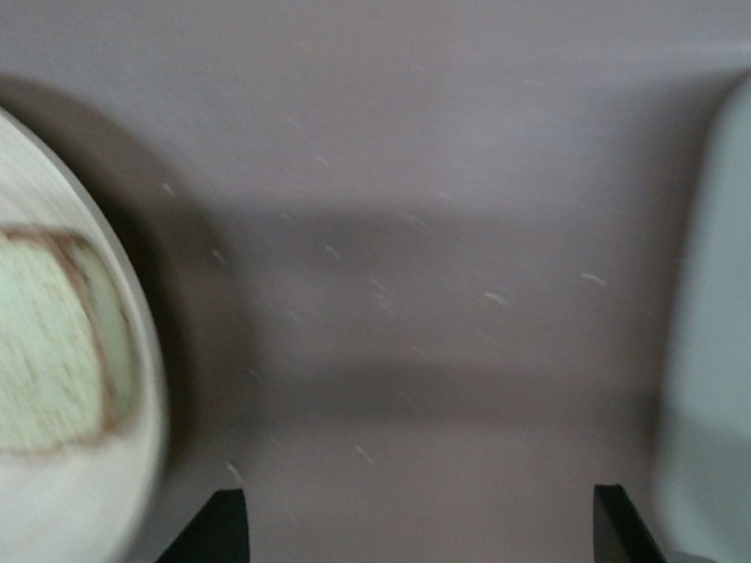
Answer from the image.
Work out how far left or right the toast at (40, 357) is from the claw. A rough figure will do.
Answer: Left: 20 centimetres
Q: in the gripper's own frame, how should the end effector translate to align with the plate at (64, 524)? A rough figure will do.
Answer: Left: 20 centimetres / down: 9 centimetres
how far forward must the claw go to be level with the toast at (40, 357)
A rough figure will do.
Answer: 13 centimetres
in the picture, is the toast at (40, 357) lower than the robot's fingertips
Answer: No
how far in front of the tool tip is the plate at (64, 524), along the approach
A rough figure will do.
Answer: 14 centimetres
